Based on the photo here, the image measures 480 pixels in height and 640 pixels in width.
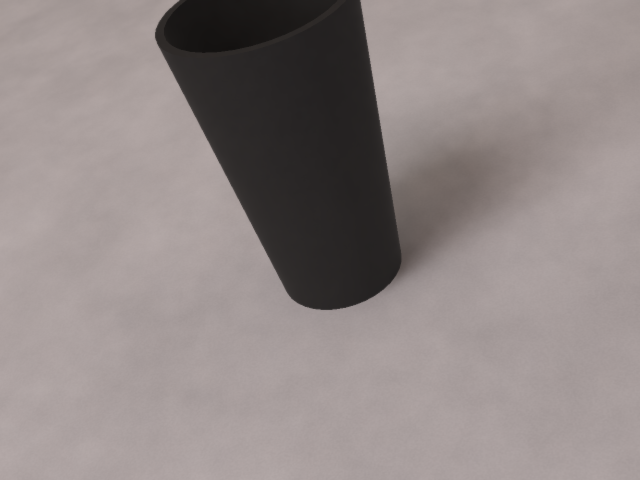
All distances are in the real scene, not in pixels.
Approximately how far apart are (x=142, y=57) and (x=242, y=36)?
0.824 ft

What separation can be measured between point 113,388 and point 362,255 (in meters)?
0.103

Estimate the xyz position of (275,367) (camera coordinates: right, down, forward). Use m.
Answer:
(-0.015, 0.044, 0.339)

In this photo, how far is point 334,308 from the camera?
0.354 metres

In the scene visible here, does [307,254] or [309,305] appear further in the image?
[309,305]

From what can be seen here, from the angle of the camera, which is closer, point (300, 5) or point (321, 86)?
point (321, 86)

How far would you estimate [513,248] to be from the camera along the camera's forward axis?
35.4 cm

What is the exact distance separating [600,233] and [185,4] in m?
0.165

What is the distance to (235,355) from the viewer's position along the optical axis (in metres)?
0.349

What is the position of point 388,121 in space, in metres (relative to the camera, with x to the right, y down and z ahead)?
(0.031, -0.054, 0.446)

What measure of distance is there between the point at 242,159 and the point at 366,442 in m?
0.097

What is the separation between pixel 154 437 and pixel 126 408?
0.068ft

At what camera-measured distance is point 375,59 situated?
49.6cm

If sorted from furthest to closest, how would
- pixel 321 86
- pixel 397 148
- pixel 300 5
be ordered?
pixel 397 148 → pixel 300 5 → pixel 321 86

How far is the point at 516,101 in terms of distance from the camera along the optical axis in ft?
1.412

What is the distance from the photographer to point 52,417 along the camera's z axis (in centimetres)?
35.0

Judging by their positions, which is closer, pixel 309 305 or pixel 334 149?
pixel 334 149

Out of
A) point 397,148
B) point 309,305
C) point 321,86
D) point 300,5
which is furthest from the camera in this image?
point 397,148

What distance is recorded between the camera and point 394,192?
401 millimetres

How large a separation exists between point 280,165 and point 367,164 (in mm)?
32

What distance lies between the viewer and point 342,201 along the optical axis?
1.059ft

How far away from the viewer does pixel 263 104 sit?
0.961ft

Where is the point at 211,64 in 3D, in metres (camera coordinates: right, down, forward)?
(-0.032, -0.051, 0.286)
